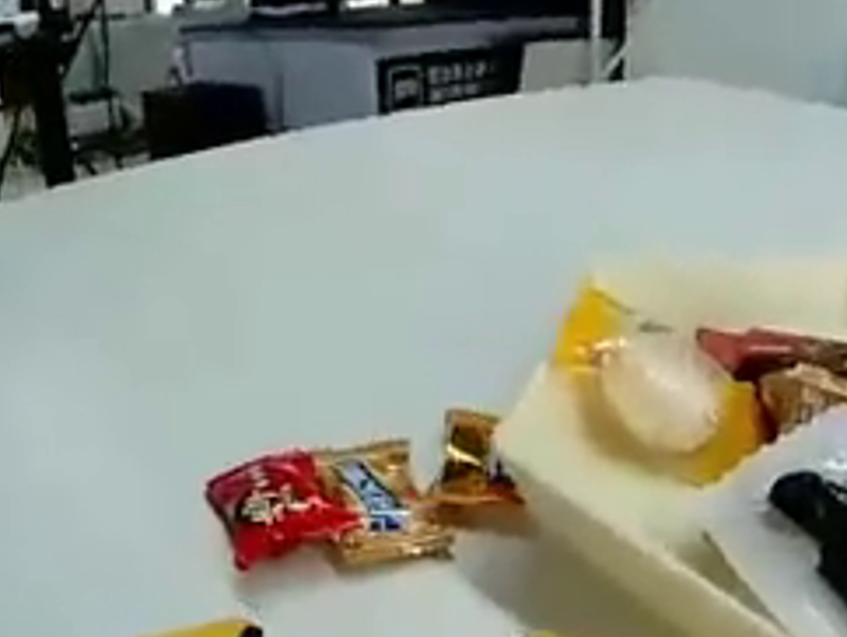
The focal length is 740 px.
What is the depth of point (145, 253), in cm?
37.8
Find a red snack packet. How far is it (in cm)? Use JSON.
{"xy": [274, 502], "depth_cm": 17.3}
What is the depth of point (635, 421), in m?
0.173
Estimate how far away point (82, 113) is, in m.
4.011
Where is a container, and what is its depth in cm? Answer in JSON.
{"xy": [663, 561], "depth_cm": 12.1}
